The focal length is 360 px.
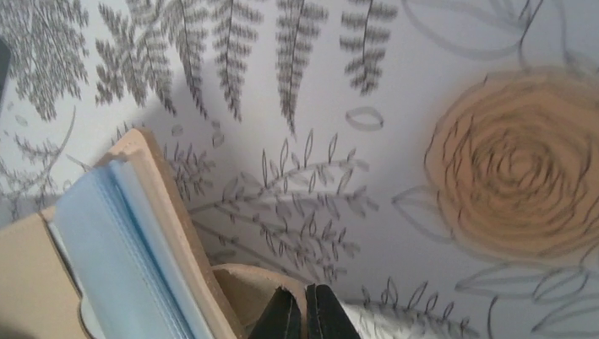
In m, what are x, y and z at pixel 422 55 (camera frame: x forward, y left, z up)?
(0.079, -0.027, 0.025)

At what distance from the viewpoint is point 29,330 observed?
0.16 m

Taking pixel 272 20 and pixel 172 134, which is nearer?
pixel 272 20

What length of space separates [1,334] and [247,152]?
15.8cm

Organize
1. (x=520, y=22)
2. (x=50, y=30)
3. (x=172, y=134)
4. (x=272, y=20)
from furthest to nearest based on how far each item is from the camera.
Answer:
(x=50, y=30) > (x=172, y=134) > (x=272, y=20) > (x=520, y=22)

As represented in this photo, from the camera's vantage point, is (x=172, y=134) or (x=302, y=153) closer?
(x=302, y=153)

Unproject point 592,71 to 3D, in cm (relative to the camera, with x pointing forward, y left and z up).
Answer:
(6.6, -5.4, 1.8)

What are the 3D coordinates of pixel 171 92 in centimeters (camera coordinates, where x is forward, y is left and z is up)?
(11.5, 4.0, 2.4)

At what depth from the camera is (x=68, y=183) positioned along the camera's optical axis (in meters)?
0.15

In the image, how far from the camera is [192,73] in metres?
0.11

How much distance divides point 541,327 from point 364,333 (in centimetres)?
4.2

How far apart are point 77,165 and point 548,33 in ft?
0.52

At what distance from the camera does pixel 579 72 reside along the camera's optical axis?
0.220 feet

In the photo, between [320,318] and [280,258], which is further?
[280,258]

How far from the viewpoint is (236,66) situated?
102 millimetres

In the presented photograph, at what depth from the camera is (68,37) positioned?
0.442 feet

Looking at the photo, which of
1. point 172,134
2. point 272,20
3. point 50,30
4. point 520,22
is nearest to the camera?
point 520,22

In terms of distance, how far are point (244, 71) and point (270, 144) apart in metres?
0.02

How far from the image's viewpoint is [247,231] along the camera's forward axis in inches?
4.36

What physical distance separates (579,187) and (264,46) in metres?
0.08

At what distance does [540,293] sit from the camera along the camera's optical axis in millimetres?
76

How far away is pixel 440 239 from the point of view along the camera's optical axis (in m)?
0.08

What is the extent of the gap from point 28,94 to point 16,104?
0.01m
